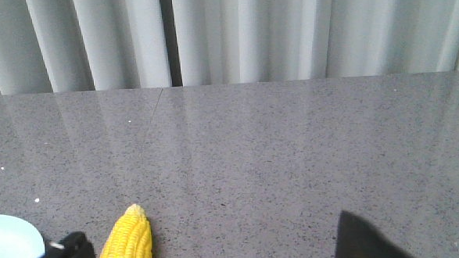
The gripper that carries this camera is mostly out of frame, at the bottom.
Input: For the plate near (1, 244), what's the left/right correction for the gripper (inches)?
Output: 8.9 to the left
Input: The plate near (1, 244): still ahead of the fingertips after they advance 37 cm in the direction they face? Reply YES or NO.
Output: NO.
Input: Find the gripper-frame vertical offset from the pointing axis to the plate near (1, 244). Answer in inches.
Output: 6.6 down
